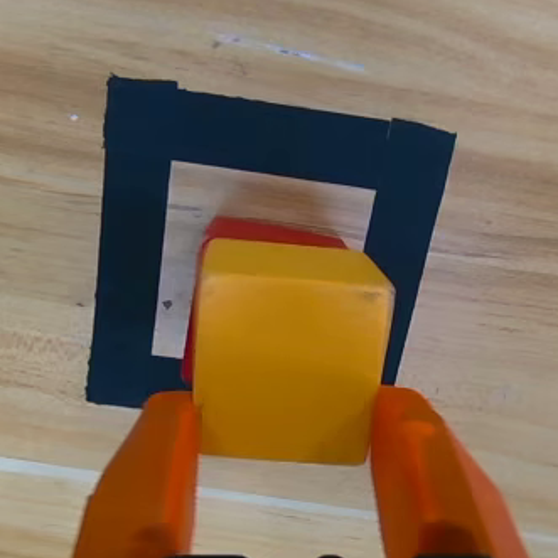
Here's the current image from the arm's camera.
The yellow cube seen at [292, 317] sits 5.4 inches from the camera.
The yellow cube seen at [292, 317] is approximately 1.6 inches in width.
